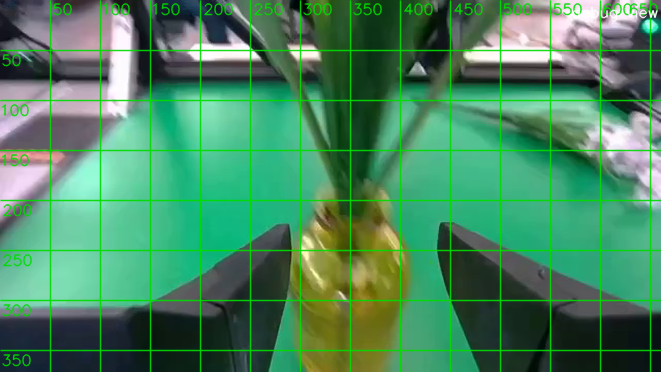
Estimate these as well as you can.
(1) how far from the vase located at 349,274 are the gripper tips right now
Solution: 34 millimeters
